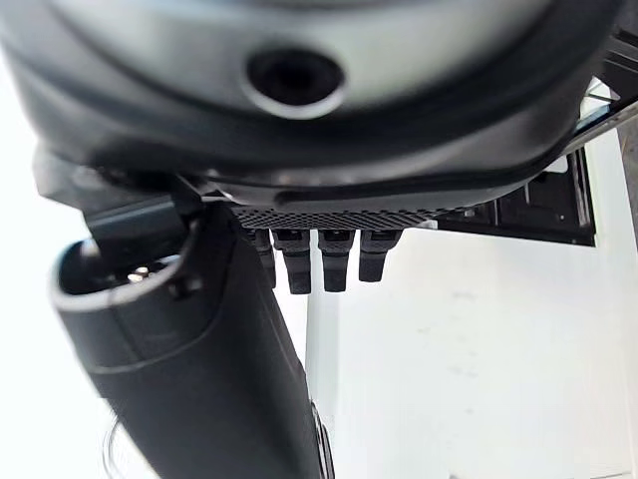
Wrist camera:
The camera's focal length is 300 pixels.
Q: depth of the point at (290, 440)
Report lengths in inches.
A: Approx. 2.8 in
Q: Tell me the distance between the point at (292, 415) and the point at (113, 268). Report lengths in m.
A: Approx. 0.052 m
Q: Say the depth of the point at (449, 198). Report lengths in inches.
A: Approx. 2.7 in
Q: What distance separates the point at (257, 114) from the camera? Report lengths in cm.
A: Approx. 4.9 cm
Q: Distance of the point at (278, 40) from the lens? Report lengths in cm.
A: Approx. 4.0 cm
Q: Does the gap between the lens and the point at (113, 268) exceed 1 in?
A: Yep
